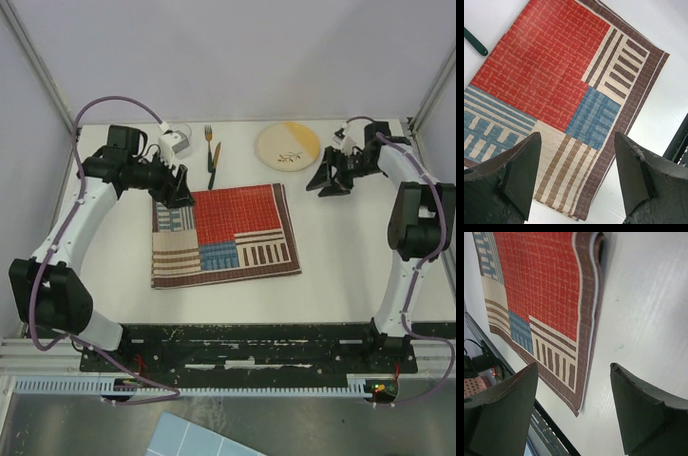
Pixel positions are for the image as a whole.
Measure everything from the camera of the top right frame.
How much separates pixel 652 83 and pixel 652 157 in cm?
35.0

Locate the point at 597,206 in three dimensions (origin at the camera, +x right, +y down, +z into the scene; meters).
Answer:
(0.040, 0.186, 0.358)

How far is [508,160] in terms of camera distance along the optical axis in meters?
0.090

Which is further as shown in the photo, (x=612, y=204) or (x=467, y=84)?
(x=612, y=204)

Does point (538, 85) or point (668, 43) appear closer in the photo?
point (538, 85)

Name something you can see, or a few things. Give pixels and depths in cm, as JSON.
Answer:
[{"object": "placemat", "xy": [553, 88], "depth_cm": 33.8}]

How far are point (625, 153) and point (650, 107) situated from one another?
32.1 cm

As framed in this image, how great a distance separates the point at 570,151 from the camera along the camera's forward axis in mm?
343

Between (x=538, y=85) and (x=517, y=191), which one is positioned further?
(x=538, y=85)

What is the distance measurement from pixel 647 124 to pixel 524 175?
0.348 meters

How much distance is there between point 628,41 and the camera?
392 millimetres

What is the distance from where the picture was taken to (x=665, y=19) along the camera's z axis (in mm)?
426

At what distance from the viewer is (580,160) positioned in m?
0.348

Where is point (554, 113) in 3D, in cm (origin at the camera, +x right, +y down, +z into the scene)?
(-4.2, 0.3, 33.7)

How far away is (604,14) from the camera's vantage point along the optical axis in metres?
0.378

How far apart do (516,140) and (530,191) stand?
0.215 m

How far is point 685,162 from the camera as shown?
1.392 feet

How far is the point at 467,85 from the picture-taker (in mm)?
296
